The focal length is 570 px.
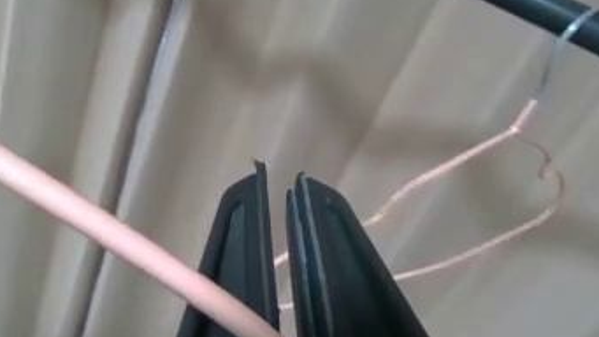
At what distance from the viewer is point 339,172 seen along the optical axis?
74.7 centimetres

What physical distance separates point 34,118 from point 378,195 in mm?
483

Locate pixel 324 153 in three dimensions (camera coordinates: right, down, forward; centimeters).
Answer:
(2.9, -1.8, 74.0)

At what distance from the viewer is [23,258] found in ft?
3.000

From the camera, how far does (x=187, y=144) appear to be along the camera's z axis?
771 millimetres

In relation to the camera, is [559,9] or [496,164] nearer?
[559,9]

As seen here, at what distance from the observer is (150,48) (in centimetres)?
70.4

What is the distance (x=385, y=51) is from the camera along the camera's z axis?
66.3cm

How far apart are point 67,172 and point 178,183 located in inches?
7.14

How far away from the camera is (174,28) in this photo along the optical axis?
68.8cm

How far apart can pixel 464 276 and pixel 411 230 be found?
0.313 ft

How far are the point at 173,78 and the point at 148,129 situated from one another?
85mm

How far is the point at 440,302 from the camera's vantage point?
80.1 cm

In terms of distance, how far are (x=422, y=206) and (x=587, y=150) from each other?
19.2 cm

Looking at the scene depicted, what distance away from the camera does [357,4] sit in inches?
25.59

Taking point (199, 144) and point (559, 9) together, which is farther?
point (199, 144)

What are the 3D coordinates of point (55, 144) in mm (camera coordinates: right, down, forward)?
(-348, -34, 784)

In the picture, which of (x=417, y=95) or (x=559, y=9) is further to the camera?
(x=417, y=95)

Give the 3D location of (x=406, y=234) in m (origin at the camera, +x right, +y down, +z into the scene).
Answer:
(0.140, 0.089, 0.768)

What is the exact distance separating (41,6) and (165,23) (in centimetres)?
15.9

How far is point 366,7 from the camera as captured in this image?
648 mm
